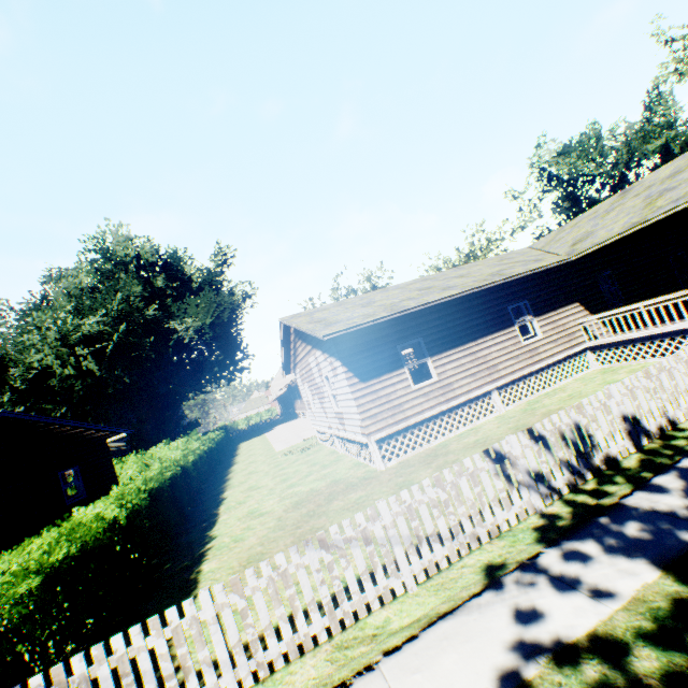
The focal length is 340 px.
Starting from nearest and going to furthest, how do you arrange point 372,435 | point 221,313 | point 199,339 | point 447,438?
1. point 372,435
2. point 447,438
3. point 221,313
4. point 199,339

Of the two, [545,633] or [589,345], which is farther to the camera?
[589,345]

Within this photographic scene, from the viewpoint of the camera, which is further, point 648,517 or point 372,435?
point 372,435

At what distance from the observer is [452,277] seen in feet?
50.5

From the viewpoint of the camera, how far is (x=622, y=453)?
20.5 feet

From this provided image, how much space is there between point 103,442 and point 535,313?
890 inches

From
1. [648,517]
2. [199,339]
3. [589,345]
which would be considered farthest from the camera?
[199,339]

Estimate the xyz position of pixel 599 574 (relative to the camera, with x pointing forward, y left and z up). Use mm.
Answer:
(3891, -2888, -2608)

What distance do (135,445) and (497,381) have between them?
138ft

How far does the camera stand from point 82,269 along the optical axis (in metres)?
38.9

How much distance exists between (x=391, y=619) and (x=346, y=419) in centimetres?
825

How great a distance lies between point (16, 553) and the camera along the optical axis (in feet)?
20.3

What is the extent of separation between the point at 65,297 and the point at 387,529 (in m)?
44.4

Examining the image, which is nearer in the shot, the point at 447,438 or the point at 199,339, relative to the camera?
the point at 447,438

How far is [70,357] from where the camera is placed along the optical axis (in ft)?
109

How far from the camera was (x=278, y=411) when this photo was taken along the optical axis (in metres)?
75.1

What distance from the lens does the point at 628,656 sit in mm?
2945

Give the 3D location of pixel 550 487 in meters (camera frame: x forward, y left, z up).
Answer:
(5.74, -3.45, -2.39)

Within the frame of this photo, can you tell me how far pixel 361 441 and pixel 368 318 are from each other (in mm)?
4025

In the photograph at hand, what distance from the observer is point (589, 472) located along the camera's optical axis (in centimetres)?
600

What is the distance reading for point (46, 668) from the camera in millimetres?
4590

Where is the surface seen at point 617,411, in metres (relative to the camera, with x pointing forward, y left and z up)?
(6.41, -5.10, -1.25)

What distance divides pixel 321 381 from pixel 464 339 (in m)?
5.95
